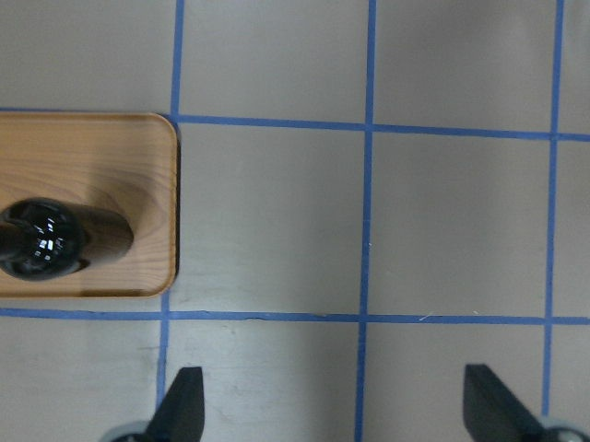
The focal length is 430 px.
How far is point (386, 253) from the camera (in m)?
0.536
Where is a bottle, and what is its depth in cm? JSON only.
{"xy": [52, 238], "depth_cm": 36.2}
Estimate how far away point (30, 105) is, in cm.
51.0
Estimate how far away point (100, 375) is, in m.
0.508
